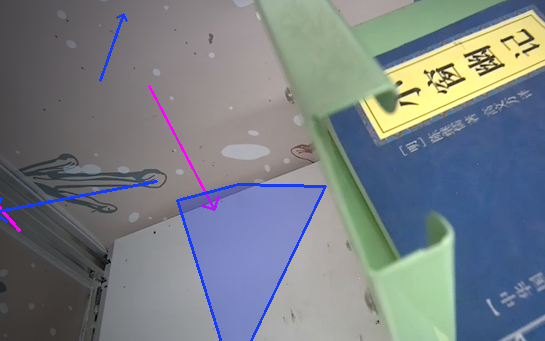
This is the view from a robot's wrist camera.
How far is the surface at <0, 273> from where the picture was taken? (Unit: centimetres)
52.6
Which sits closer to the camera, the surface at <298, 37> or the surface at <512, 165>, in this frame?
surface at <298, 37>
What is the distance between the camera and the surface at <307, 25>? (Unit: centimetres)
6.6
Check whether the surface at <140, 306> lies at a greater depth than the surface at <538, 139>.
Yes.
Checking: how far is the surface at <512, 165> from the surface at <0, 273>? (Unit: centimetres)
57.5
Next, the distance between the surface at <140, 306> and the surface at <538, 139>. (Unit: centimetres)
50.7
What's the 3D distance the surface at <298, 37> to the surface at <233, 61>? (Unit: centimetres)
44.8
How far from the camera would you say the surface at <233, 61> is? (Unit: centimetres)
49.8
